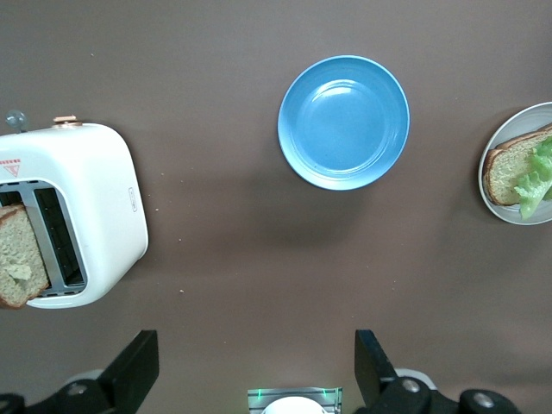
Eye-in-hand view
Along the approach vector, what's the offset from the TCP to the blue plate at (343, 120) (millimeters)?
371 mm.
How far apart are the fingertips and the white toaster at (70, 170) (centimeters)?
Roughly 33.3 cm.
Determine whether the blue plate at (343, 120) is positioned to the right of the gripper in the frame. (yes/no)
Yes
